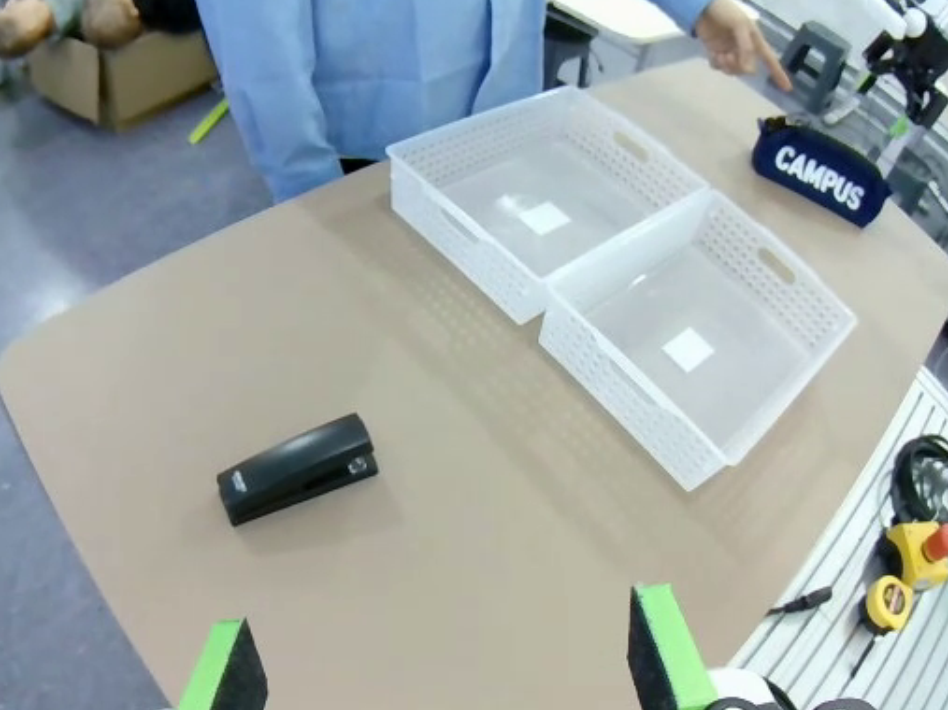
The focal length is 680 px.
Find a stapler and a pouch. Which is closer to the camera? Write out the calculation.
Stapler: pixel (298, 469), depth ≈ 47.6 cm
Pouch: pixel (821, 172), depth ≈ 77.6 cm
Comparison: 47.6 < 77.6
Closer to the camera: stapler
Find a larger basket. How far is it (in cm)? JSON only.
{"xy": [702, 335], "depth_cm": 63.8}
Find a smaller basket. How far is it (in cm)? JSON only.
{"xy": [531, 204], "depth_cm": 70.7}
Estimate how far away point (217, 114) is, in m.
2.19
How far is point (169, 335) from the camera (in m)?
0.58
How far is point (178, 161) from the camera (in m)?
2.07
